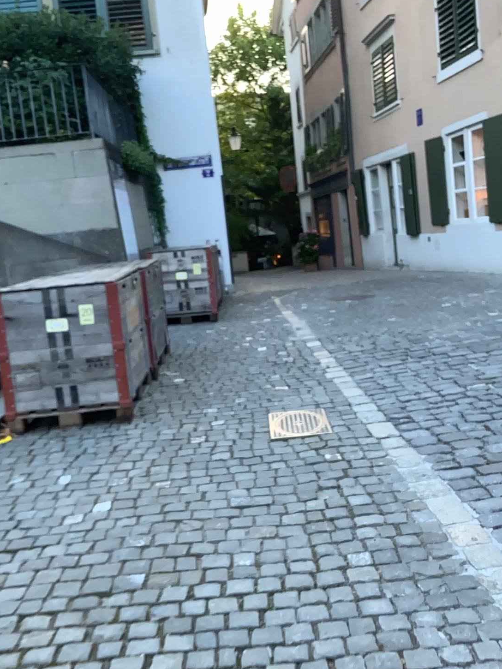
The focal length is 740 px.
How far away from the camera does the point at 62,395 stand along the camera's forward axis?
4854 millimetres

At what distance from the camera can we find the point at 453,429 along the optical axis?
13.2 feet

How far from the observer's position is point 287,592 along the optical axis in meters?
2.58

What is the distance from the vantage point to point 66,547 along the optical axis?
3.08 m

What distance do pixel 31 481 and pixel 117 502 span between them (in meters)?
0.66

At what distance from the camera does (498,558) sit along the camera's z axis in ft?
8.69

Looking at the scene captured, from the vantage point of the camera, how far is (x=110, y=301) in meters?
4.85

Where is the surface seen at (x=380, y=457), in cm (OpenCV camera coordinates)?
(66, 62, 379)

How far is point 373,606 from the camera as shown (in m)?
2.44

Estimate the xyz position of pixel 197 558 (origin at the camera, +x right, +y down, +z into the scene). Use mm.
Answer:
(-206, 856, 2886)

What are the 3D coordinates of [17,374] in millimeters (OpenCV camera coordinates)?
(-1517, 258, 4847)

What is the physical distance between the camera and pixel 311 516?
3.17 m

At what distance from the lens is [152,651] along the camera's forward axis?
230cm
